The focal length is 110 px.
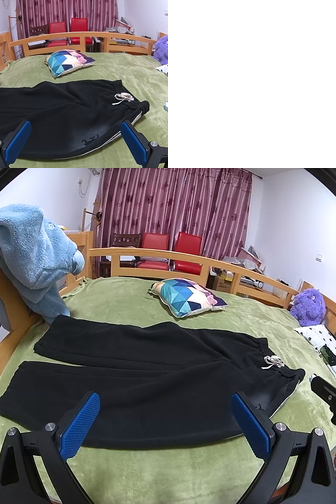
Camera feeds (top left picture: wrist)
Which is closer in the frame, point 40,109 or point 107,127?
point 107,127

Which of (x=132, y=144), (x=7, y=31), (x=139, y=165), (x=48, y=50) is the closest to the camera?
(x=132, y=144)

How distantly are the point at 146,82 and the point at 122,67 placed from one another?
27.8cm

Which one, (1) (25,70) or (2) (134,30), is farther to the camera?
(2) (134,30)

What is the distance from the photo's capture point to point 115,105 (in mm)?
467

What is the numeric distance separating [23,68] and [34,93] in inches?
19.98

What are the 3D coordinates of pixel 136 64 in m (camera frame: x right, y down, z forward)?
(0.531, -0.202, 0.968)

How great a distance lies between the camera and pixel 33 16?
185.7 cm

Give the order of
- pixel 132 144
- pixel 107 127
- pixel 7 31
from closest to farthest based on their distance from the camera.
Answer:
pixel 132 144, pixel 107 127, pixel 7 31

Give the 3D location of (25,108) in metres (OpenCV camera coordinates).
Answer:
(-0.287, 0.119, 0.450)

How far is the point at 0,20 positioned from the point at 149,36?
2758 mm

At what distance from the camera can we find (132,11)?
5.746 feet

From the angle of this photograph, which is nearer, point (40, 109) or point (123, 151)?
point (123, 151)

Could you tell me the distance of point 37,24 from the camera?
196.7 centimetres

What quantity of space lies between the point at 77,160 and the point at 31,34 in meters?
2.556

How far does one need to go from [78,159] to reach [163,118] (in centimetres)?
43.8

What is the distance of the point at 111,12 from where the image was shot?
2.065 metres

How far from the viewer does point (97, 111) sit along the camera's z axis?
1.375 feet

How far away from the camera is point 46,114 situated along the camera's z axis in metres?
0.379

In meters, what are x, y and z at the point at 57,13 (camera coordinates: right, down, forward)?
(-0.548, -1.590, 1.923)

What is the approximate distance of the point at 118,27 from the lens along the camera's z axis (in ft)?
6.106

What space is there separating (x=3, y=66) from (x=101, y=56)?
42.36 inches

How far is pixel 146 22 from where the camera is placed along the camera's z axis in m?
1.415
